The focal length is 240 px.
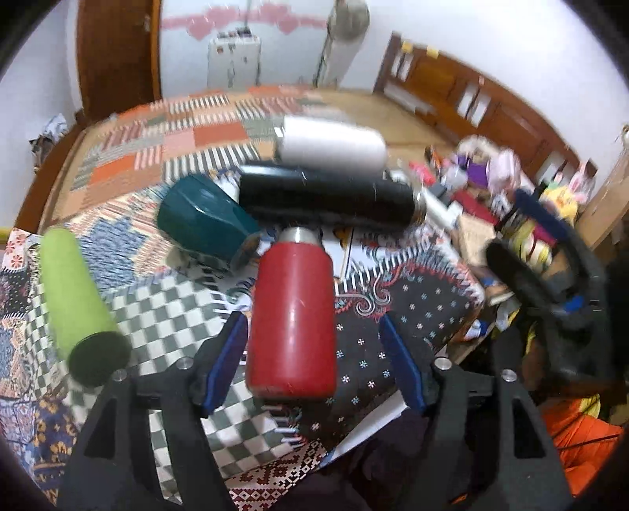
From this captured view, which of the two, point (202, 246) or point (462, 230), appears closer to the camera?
point (202, 246)

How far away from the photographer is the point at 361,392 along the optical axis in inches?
6.73

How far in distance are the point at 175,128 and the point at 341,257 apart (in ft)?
2.80

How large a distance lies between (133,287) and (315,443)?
0.22 metres

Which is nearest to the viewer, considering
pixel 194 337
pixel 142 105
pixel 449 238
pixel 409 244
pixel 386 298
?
pixel 194 337

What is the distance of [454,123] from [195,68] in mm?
1911

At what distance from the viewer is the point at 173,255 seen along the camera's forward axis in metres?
0.22

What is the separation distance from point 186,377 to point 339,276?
0.19m

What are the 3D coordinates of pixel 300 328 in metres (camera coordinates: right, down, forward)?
(-0.008, 0.040, 0.124)

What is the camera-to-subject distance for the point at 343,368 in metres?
0.18

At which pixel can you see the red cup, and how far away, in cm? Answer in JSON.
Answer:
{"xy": [293, 315], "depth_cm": 12.9}

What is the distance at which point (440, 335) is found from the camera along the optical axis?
215 mm

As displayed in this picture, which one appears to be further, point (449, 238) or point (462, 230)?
point (449, 238)

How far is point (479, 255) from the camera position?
0.43 m

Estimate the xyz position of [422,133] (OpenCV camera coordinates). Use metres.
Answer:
(0.587, -0.651, 1.111)

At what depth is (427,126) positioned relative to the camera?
1.24 metres

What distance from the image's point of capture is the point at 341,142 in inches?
10.24

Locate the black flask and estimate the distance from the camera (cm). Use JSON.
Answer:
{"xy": [326, 197], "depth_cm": 23.3}

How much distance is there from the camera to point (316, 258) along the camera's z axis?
152 millimetres
